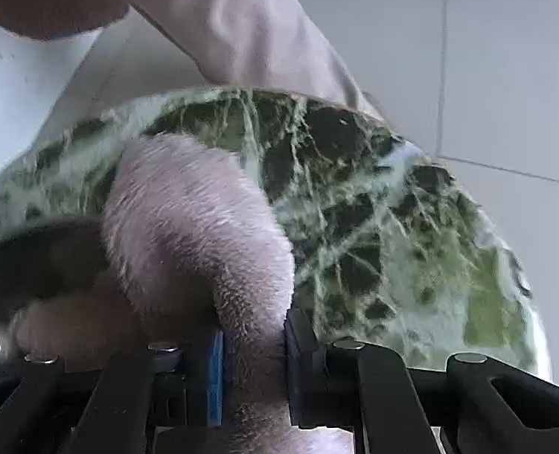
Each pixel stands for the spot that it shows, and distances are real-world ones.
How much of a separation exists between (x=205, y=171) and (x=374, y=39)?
36.37 inches

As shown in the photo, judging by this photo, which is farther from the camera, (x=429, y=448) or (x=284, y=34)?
(x=284, y=34)

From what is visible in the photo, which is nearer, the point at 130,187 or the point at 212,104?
the point at 130,187

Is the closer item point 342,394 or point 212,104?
point 342,394

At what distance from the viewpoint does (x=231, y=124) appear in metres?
0.28

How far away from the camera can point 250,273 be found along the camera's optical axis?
13.1cm

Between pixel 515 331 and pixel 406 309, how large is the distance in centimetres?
4.9

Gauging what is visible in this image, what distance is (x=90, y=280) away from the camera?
0.17 meters

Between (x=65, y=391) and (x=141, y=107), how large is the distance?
0.22 metres

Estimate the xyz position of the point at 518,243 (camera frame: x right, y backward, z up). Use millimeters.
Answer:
(355, -776, -27)

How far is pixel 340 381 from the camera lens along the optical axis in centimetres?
10.2

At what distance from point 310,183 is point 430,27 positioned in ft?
2.87

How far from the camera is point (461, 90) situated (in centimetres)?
92.2

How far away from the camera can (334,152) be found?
26.7cm

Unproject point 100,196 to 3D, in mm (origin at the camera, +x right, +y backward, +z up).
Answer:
(-85, -256, 14)

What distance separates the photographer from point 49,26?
0.52 meters

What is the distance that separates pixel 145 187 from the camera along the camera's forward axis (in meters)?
0.14

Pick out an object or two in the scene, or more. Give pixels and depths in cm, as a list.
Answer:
- cloth [197, 225]: 13.6 cm
- bowl [3, 293]: 16.2 cm
